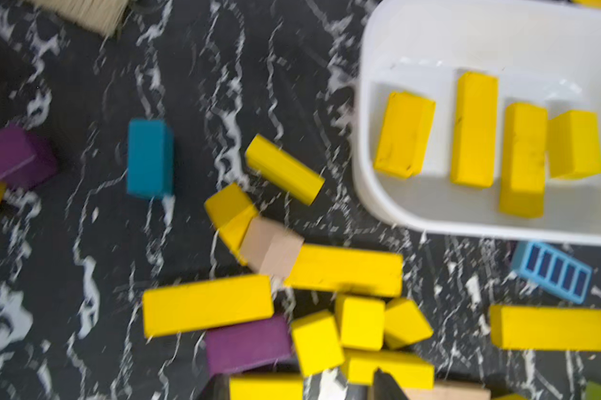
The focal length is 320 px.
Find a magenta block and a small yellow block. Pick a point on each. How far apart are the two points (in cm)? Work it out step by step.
Magenta block: pixel (244, 346), depth ≈ 22.8 cm
Small yellow block: pixel (407, 116), depth ≈ 24.7 cm
Offset in the image plane ≈ 19.9 cm
Depth offset = 24.7 - 22.8 = 1.9 cm
Distance = √(offset in the image plane² + depth offset²) = √(19.9² + 1.9²) = 20.0 cm
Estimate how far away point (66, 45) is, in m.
0.262
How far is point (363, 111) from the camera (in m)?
0.207
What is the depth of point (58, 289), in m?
0.236
